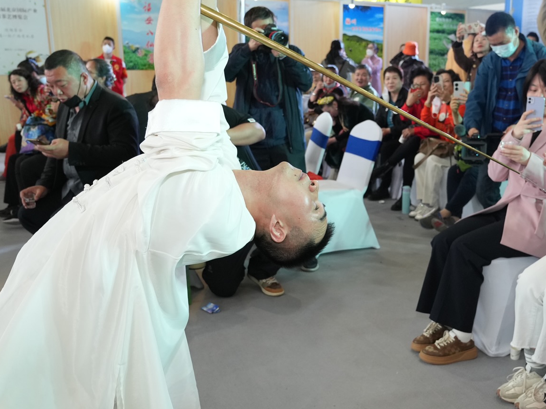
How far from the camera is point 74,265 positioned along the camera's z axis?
44.5 inches

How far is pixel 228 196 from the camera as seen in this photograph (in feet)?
3.50

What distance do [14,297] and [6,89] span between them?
31.9ft

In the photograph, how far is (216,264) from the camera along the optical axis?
340cm

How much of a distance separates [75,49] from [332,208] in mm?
7312

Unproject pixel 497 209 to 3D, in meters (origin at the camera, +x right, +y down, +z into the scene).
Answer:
(1.05, 0.02, 2.59)

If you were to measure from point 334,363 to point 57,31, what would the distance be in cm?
882

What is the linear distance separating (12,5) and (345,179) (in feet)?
24.3

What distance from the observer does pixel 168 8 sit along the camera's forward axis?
1.01 metres

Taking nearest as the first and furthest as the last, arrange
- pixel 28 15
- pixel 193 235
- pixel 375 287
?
pixel 193 235
pixel 375 287
pixel 28 15

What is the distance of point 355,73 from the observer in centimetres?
667

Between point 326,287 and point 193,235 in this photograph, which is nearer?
point 193,235

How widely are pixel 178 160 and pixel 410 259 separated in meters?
3.20

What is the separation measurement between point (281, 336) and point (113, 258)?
1899 mm

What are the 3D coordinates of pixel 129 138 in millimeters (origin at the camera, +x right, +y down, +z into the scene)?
(-757, -351, 3274)

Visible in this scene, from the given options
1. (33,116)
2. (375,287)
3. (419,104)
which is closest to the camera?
(375,287)

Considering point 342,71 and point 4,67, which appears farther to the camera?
point 4,67

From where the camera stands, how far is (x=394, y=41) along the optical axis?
11079 mm

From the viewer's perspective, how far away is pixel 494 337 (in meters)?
2.52

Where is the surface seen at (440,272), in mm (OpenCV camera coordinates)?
(778, 318, 2598)

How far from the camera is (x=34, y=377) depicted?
1.11 metres

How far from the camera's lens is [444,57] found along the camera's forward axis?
464 inches

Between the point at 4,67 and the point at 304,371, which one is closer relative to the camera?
the point at 304,371
